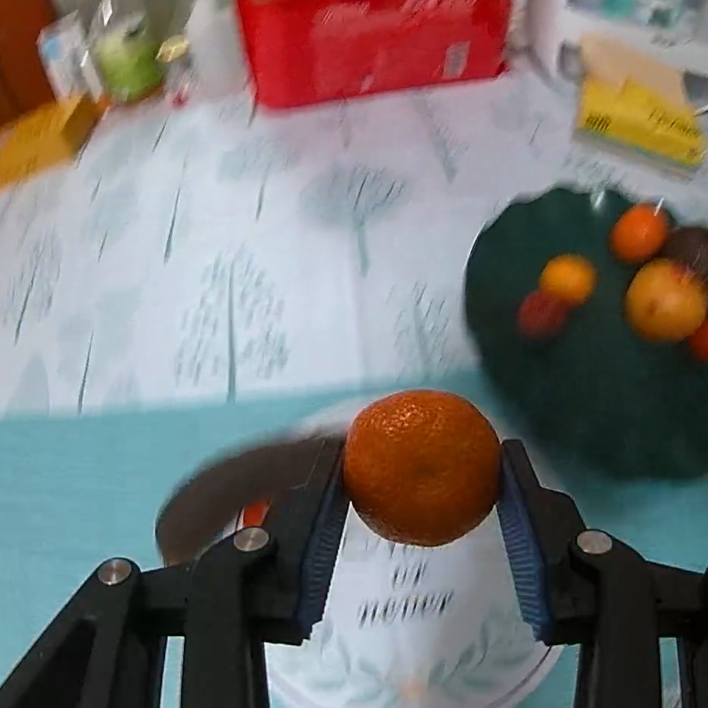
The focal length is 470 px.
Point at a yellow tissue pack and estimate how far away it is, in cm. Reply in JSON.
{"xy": [634, 114], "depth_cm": 37.1}
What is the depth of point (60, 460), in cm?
24.8
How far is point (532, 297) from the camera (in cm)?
28.8
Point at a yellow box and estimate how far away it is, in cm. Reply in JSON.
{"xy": [54, 132], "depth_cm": 39.1}
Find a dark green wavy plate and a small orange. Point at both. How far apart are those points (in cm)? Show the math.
Dark green wavy plate: pixel (626, 402), depth ≈ 27.4 cm
Small orange: pixel (419, 456), depth ≈ 9.9 cm
Offset in the image plane ≈ 13.4 cm
Depth offset = 27.4 − 9.9 = 17.5 cm
Distance = √(offset in the image plane² + depth offset²) = √(13.4² + 17.5²) = 22.0 cm
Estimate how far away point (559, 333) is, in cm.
30.0
